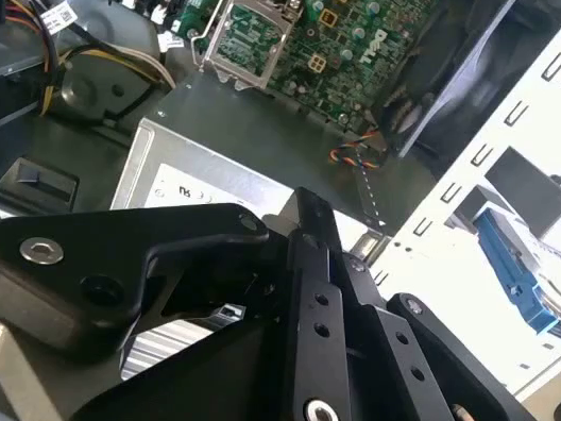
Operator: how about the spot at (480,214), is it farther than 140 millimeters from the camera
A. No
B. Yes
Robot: B. Yes
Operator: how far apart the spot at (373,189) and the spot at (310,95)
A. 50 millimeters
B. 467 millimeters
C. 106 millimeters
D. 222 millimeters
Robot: C. 106 millimeters
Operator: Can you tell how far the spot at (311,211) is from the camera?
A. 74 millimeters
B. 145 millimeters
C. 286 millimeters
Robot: B. 145 millimeters
